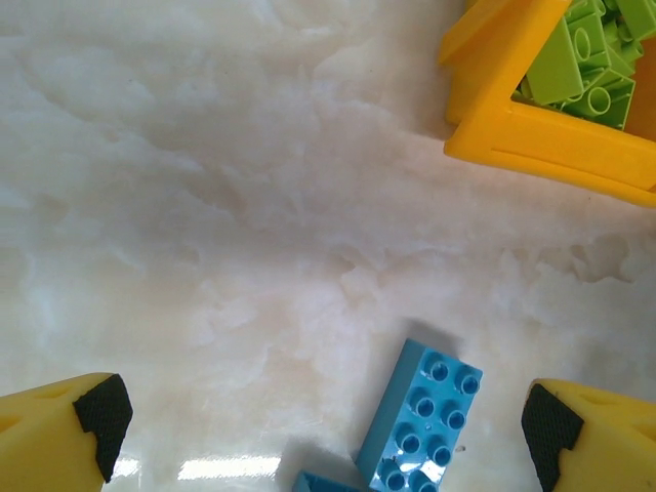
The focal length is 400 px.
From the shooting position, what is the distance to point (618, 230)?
0.730 feet

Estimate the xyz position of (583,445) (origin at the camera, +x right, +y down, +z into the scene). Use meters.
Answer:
(0.049, 0.036, 0.074)

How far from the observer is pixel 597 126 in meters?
0.17

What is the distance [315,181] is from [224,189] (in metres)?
0.04

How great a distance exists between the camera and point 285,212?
180mm

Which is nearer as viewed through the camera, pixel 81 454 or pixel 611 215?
pixel 81 454

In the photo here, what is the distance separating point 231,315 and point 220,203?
0.158 ft

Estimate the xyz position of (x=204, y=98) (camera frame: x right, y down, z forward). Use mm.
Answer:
(-50, -65, 173)

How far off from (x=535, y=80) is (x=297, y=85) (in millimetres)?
101

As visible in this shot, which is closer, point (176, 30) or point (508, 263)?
point (176, 30)

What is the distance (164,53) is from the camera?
6.67 inches

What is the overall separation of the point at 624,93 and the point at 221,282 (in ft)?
0.69

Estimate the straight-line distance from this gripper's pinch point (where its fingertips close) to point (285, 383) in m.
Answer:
0.09

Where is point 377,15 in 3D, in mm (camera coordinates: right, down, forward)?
(27, -112, 192)

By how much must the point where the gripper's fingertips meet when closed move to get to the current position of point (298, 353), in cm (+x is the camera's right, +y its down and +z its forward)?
(-1.1, 1.2, 8.6)

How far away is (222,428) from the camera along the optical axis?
0.564ft

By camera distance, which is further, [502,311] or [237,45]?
[502,311]

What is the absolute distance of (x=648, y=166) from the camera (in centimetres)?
17.5

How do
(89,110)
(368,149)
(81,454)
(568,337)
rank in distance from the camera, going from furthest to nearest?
(568,337) > (368,149) > (89,110) > (81,454)

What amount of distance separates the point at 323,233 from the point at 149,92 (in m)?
0.10

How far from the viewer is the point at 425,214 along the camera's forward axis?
0.642ft

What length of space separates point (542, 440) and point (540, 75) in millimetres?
144

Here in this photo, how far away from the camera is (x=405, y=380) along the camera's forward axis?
0.18 meters

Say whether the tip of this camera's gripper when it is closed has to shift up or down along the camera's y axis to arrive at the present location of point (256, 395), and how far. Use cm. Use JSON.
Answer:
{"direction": "down", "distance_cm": 2.9}

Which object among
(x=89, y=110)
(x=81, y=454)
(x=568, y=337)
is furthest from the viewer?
(x=568, y=337)

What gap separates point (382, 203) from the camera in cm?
19.1

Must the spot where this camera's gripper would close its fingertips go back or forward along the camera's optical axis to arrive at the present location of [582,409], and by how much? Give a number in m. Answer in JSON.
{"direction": "back", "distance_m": 0.020}
